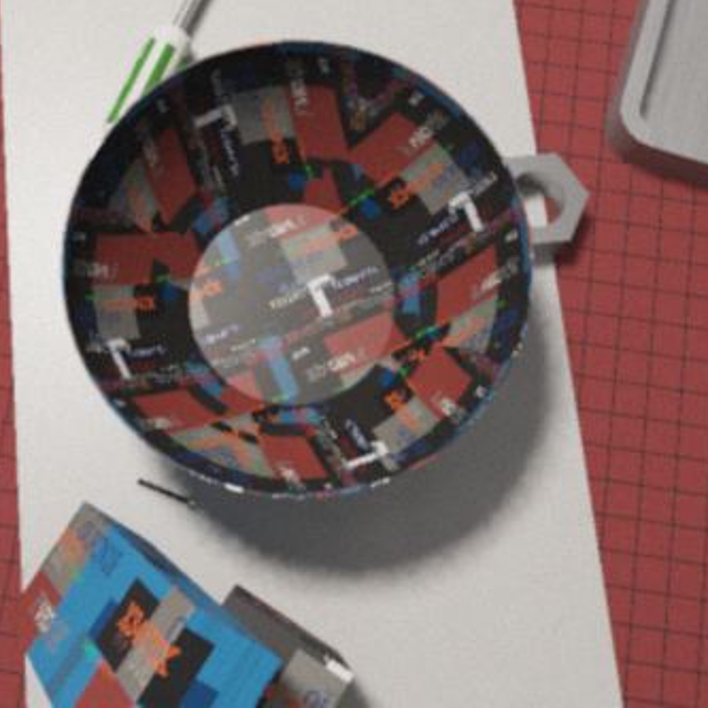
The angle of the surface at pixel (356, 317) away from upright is 90°.
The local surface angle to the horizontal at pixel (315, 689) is 0°.
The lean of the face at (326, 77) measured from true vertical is 21°.
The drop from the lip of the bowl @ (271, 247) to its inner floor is 7.3 cm.
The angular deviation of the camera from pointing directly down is 11°.
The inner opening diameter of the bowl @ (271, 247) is 16.7 cm.
